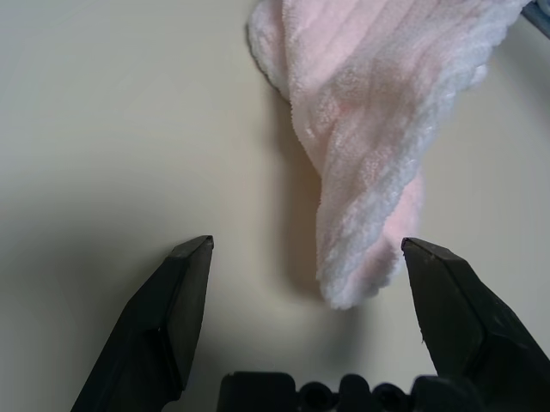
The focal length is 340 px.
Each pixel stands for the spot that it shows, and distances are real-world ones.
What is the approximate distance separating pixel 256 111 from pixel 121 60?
0.061 metres

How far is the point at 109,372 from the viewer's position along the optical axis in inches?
2.52

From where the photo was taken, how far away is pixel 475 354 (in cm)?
7.5

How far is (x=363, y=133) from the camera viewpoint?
119mm

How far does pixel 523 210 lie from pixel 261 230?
0.581 feet

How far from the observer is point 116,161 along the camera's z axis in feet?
0.406

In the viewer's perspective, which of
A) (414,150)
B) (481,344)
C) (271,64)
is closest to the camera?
(481,344)

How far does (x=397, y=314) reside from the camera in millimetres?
143

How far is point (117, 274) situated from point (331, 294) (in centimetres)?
6.9

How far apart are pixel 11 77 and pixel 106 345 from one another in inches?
4.41

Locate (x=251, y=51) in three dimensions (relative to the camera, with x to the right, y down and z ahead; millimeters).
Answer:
(-12, -80, 172)

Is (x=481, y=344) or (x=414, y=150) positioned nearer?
(x=481, y=344)

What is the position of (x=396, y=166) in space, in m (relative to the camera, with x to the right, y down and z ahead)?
(0.038, -0.013, 0.106)

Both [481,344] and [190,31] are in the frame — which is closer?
[481,344]

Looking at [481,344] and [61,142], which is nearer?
[481,344]

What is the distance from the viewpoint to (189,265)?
9.5cm

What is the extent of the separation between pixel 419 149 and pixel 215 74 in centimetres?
10.0

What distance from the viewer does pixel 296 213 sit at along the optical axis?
0.471 ft

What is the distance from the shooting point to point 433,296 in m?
0.096

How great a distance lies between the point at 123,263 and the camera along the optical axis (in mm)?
111

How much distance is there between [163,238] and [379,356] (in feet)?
0.309

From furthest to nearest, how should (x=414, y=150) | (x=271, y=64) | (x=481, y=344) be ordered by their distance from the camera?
1. (x=271, y=64)
2. (x=414, y=150)
3. (x=481, y=344)

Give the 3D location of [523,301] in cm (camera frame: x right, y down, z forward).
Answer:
(12.9, 4.9, 17.5)
